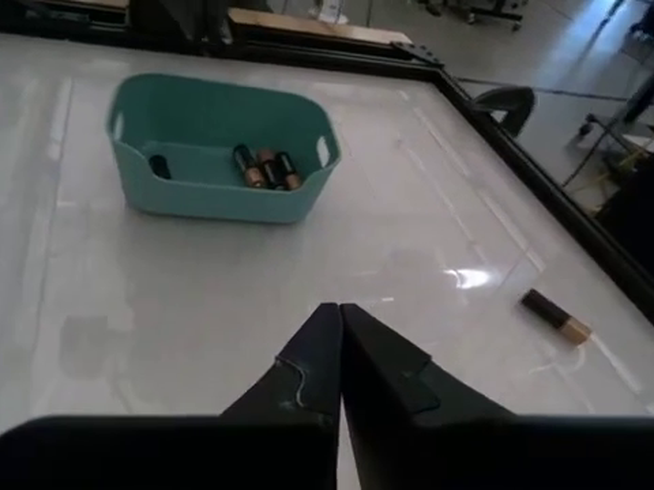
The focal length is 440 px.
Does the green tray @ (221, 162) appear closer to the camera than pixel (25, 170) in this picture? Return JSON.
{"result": false}
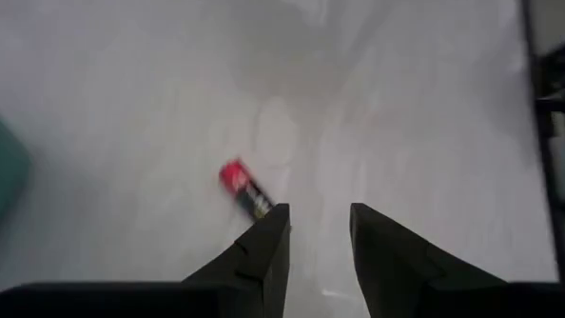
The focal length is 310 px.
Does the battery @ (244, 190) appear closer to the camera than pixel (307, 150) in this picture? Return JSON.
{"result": true}
